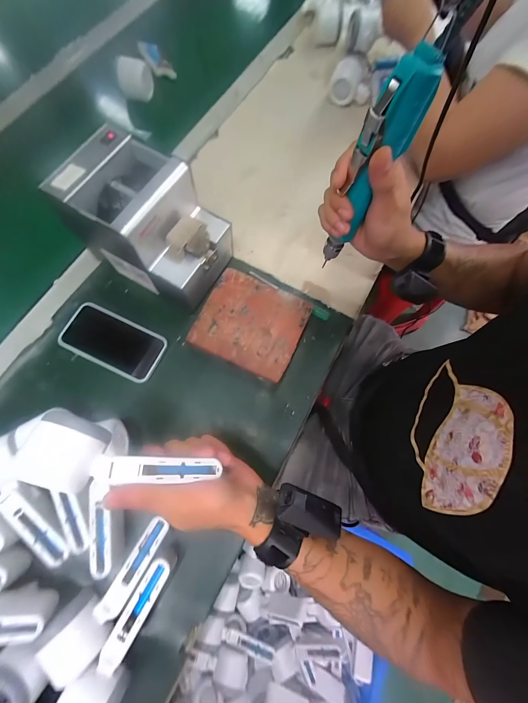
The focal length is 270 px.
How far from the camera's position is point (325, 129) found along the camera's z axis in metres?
0.624

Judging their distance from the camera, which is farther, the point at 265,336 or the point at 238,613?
the point at 238,613

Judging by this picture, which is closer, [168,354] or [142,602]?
[142,602]

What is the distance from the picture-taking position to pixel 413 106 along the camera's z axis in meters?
0.213

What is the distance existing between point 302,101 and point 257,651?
1113mm

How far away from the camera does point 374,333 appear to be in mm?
598

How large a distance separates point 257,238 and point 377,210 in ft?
0.789

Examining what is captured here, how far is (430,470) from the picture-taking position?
0.286 metres

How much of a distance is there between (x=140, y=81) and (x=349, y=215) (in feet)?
1.897

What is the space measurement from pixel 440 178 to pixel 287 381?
476mm

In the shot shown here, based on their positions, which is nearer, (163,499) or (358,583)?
(163,499)

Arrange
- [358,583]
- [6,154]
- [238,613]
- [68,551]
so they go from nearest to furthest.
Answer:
[358,583] < [68,551] < [238,613] < [6,154]

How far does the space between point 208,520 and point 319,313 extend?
0.308m

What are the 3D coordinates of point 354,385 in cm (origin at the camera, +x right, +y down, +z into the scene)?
(18.3, 6.9, 55.4)

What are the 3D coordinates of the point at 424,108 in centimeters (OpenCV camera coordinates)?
(13.0, -19.7, 22.1)

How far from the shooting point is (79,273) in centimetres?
44.1

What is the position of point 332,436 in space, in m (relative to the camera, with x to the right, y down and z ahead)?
(0.140, 0.173, 0.556)

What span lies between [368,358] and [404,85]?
1.432ft

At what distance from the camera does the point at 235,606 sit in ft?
1.861

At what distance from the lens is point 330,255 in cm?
36.0

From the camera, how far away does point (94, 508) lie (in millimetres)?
312

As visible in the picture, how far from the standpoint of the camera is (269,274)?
452 mm

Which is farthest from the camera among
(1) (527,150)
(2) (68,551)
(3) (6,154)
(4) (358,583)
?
(3) (6,154)
